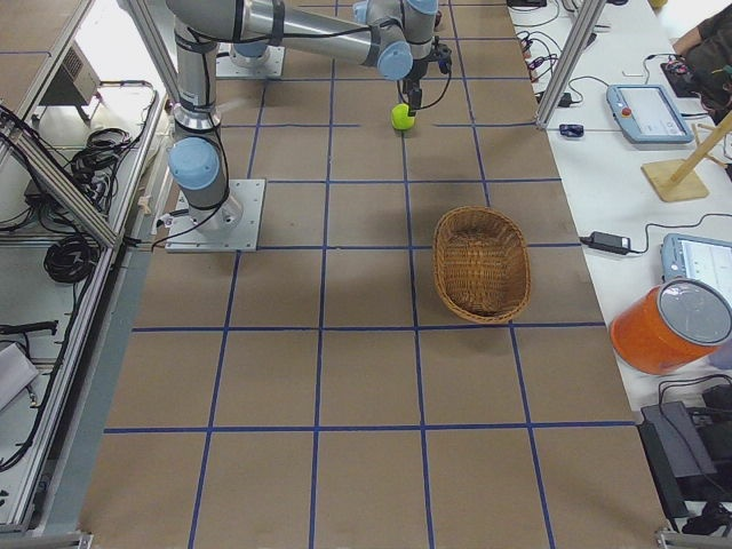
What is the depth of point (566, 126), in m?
1.492
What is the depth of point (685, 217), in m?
1.317
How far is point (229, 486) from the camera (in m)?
0.889
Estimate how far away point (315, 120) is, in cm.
143.5
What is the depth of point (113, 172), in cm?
217.1
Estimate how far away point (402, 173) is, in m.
1.317
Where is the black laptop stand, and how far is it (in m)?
(687, 451), 0.902 m
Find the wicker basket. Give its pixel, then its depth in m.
(482, 263), 1.128 m
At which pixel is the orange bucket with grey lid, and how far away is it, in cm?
(667, 326), 92.5 cm
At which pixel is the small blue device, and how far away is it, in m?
(567, 129), 1.492 m
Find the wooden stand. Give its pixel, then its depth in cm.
(677, 180), 136.5 cm
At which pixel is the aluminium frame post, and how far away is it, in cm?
(585, 23), 110.3 cm
